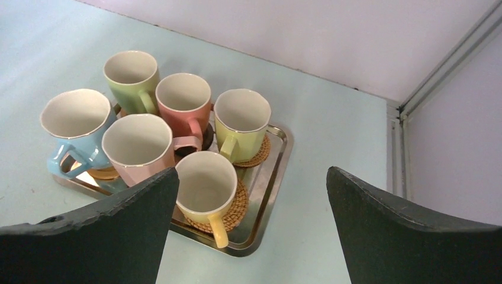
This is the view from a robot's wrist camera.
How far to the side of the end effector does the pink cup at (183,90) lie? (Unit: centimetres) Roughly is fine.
That's 11 centimetres to the left.

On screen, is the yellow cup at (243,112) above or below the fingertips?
In the photo, the yellow cup at (243,112) is above the fingertips.

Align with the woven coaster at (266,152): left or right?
I'm going with right.

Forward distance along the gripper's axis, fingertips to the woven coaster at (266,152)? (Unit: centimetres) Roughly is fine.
Still 20 centimetres.

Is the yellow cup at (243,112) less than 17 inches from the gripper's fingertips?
yes

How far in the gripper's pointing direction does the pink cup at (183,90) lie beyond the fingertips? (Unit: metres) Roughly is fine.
Close to 0.24 metres.

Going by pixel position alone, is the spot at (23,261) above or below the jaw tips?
In the image, the spot at (23,261) is below the jaw tips.

